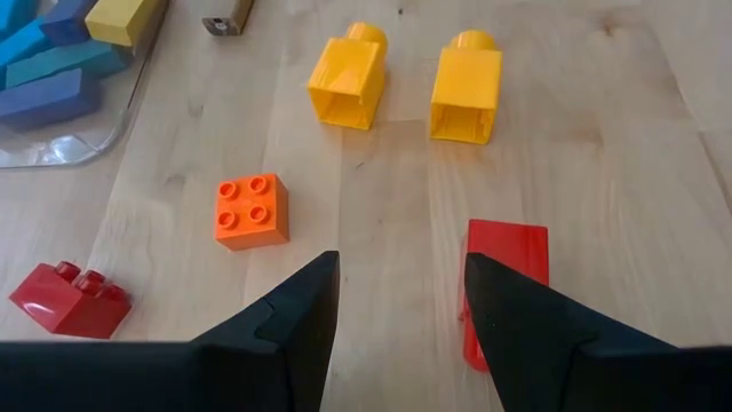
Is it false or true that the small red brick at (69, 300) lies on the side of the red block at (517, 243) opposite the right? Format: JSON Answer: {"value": "true"}
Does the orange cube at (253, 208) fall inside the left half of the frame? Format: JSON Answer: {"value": "yes"}
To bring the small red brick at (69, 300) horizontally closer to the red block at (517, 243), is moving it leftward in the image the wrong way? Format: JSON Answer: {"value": "yes"}
